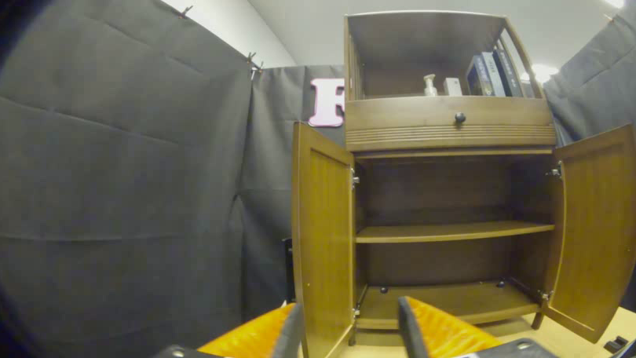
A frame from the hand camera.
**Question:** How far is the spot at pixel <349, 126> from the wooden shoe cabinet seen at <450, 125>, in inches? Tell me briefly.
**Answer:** 10.6 inches or so.

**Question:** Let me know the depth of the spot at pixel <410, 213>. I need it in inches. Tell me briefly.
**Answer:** 35.1 inches from the camera.

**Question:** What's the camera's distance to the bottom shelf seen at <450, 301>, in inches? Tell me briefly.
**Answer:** Roughly 26.4 inches.

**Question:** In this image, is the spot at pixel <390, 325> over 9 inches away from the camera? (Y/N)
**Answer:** Y

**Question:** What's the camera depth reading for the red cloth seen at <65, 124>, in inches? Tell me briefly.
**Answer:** I can't tell, because I don't see any red cloth.

